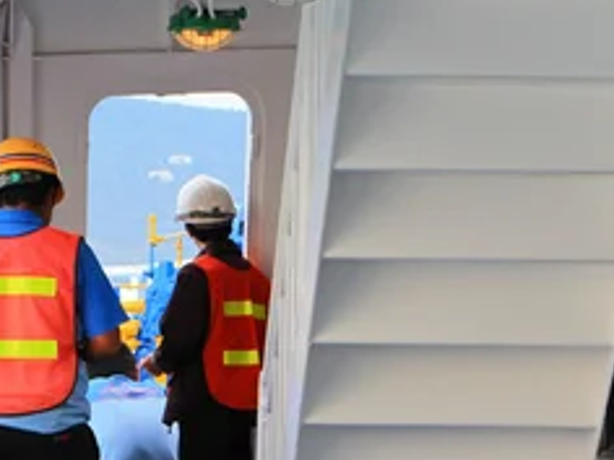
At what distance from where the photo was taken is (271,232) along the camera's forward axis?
10159mm

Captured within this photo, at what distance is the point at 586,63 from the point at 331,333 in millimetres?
1245

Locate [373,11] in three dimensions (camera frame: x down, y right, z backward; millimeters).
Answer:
(-678, 205, -5826)

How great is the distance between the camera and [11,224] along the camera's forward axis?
245 inches

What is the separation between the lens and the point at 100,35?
10.3 m

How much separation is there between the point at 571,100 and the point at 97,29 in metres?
4.71

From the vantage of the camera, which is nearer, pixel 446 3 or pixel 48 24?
pixel 446 3

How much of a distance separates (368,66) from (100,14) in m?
4.69

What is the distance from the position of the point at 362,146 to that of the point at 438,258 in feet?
1.65

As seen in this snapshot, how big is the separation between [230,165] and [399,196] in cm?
439

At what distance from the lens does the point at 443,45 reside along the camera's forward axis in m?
5.92

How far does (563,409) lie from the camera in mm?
6568

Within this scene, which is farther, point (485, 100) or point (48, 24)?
point (48, 24)

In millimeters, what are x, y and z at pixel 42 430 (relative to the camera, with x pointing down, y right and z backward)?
(681, -899, -6258)

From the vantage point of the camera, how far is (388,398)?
6.57 m

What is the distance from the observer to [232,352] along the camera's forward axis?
7974 mm

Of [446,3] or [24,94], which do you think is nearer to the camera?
[446,3]

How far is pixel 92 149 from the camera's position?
1034cm

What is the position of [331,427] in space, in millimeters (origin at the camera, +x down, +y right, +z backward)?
(713, 90, -6681)

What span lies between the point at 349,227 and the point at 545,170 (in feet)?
2.18

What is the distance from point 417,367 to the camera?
6.56 meters
